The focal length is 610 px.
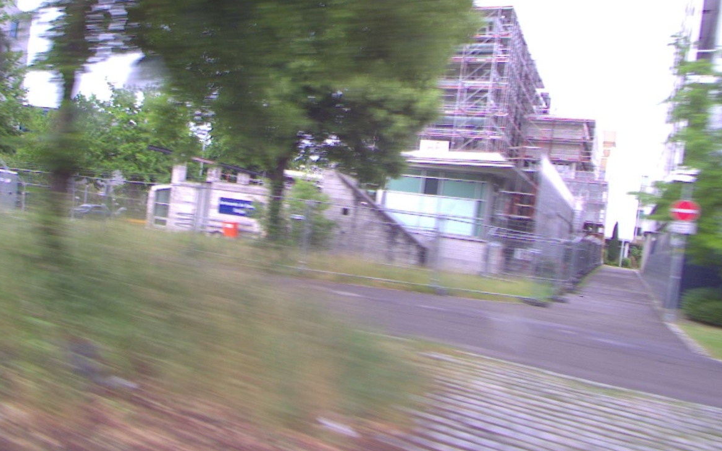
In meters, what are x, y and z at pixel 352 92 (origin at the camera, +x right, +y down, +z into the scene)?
(-0.11, -1.47, 7.02)

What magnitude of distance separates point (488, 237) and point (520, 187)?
24.7 ft

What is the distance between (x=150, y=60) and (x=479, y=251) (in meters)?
23.9

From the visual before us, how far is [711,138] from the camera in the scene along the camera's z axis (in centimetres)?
1948

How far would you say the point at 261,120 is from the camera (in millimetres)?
6673

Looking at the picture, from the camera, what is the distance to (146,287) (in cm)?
520

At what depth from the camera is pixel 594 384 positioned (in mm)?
7278

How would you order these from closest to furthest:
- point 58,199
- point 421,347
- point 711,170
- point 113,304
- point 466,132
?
1. point 113,304
2. point 58,199
3. point 421,347
4. point 711,170
5. point 466,132

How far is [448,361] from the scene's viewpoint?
23.2 feet

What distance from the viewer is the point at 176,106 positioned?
17141 mm

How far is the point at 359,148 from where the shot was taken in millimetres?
19677

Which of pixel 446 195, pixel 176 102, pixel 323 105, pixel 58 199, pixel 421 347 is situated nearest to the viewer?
pixel 58 199

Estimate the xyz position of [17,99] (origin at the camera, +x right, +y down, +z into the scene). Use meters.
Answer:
(-19.97, -7.05, 34.08)

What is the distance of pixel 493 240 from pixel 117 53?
23.4m

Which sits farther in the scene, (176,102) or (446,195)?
(446,195)

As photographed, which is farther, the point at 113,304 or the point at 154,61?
the point at 154,61

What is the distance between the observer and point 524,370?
743 cm

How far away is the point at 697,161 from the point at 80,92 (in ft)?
63.9

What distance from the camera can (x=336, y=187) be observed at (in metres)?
28.5

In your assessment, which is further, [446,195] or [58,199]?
[446,195]

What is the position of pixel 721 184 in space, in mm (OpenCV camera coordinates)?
(10455, -1134, 18661)

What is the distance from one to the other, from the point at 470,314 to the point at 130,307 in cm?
888

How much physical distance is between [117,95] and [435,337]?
4094 centimetres
